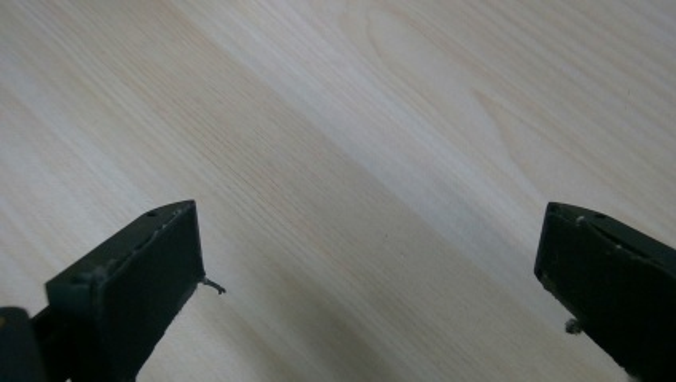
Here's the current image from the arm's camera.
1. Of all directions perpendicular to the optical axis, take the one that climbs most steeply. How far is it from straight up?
74 degrees
